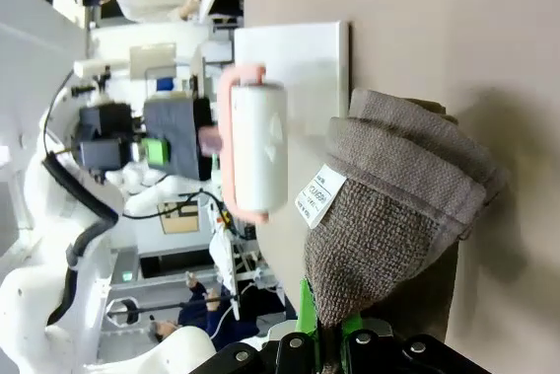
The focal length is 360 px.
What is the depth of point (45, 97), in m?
3.016
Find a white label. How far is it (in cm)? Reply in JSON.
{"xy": [314, 199], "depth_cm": 12.4}
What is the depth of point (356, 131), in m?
0.115
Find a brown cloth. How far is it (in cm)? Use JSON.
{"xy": [417, 189], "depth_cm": 10.7}
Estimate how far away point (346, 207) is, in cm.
11.1
